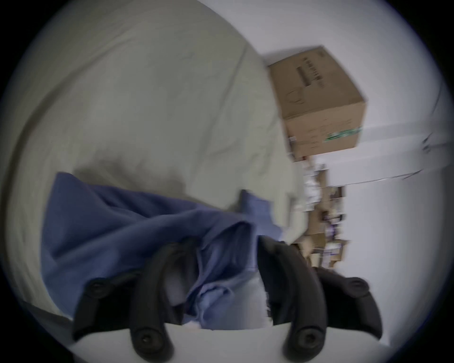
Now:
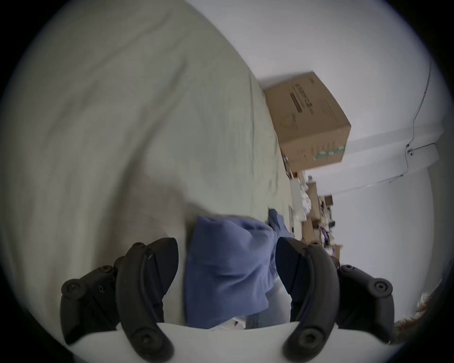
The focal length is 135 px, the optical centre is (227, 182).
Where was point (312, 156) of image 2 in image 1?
[323, 138]
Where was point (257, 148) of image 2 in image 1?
[234, 112]
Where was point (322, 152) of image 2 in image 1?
[333, 133]
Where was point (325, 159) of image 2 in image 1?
[338, 142]
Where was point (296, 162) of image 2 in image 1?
[305, 144]
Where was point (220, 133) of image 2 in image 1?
[150, 86]
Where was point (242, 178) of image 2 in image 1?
[183, 141]
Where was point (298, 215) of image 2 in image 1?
[299, 204]
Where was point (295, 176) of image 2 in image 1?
[302, 160]
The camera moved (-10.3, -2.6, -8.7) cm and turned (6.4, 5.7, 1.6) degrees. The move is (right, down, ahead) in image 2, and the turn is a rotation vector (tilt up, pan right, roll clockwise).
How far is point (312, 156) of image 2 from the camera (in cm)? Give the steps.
Match in image 1: (323, 138)
Lens distortion: too large to triangulate
Depth ≈ 86.5 cm
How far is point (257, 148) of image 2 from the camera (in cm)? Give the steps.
Match in image 1: (234, 112)
Lens distortion: too large to triangulate
Depth ≈ 37.2 cm
